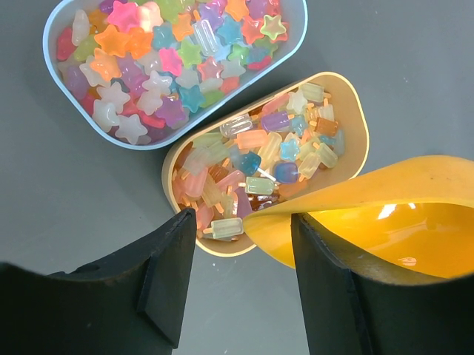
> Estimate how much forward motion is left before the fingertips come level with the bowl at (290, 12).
~18.1 cm.
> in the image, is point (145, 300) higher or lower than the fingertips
Lower.
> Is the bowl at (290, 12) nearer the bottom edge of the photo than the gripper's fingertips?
No.
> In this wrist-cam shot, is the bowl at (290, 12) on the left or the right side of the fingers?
Right.
